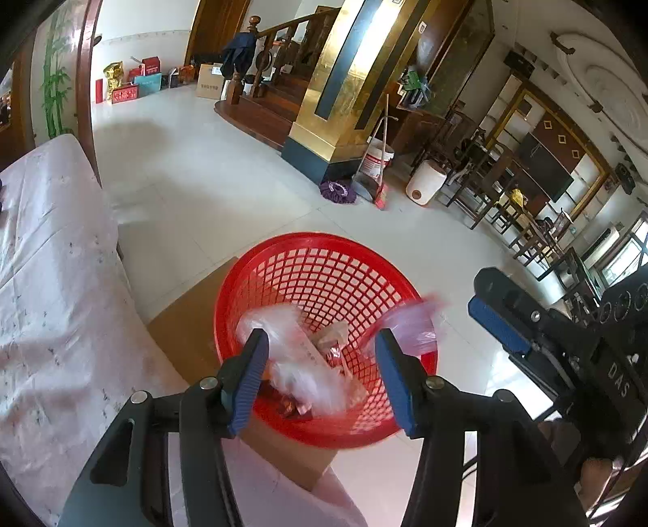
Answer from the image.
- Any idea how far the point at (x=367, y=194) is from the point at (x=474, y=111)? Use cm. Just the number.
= 365.1
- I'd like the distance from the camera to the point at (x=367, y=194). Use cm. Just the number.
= 191.2
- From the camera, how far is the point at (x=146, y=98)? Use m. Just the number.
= 2.096
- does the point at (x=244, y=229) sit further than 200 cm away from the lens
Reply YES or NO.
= NO
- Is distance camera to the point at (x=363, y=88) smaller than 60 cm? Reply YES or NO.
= NO
